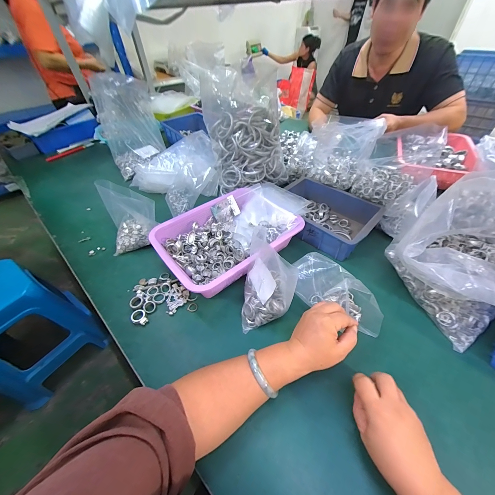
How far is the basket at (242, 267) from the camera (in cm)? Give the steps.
Edge pixels: (189, 291), (298, 216)
Physical size ≈ 31.1 cm
Apparent size = √((298 - 189)² + (291 - 216)²) = 132 px
Focal length ≈ 220 px
Depth = focal length · physical size / apparent size = 220 · 31.1 / 132 = 51.8 cm
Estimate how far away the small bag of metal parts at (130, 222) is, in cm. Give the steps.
Edge pixels: (105, 180), (125, 253)
Physical size ≈ 18.3 cm
Apparent size = √((125 - 105)² + (253 - 180)²) = 76 px
Depth = focal length · physical size / apparent size = 220 · 18.3 / 76 = 53.0 cm
